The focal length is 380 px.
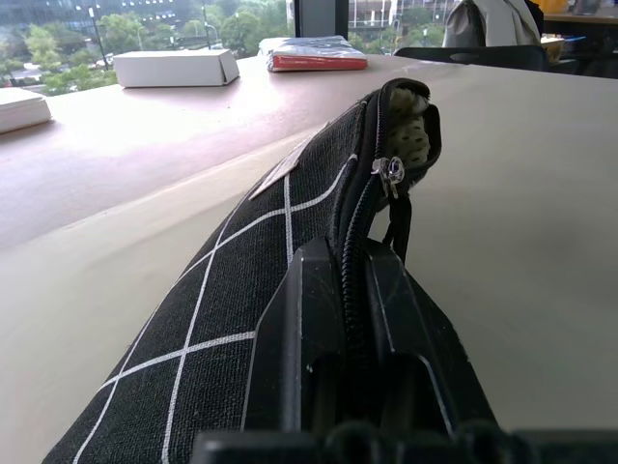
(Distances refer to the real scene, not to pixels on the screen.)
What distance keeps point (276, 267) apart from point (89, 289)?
12.2 centimetres

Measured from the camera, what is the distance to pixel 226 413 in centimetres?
8.3

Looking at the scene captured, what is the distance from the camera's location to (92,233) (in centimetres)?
22.1

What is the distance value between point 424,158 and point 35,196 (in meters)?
0.264

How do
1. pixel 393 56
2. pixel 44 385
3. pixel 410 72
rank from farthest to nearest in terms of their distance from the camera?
pixel 393 56 > pixel 410 72 > pixel 44 385

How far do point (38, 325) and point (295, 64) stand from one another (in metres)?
0.528

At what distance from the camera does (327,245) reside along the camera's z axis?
93mm

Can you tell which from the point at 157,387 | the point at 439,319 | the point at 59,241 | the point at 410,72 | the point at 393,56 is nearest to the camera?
the point at 439,319

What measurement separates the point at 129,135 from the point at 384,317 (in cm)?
36.8

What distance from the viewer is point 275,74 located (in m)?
0.577

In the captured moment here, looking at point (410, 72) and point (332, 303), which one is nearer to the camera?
point (332, 303)

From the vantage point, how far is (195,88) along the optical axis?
523mm

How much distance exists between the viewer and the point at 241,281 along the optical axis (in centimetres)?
11.0

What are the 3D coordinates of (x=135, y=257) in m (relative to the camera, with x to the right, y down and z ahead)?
(-0.090, 0.013, 0.200)

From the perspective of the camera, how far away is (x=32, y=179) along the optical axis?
0.947 feet

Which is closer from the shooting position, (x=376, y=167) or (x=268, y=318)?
(x=268, y=318)

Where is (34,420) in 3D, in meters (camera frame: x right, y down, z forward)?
(-0.090, 0.062, 0.125)

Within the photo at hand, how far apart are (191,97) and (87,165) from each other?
0.213m

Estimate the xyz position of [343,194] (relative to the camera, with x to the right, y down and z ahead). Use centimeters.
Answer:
(1.0, -1.1, 10.5)

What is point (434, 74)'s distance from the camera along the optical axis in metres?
0.565

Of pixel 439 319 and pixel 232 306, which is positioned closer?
pixel 439 319

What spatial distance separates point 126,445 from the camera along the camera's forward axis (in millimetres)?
90

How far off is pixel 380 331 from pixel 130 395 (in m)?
0.076
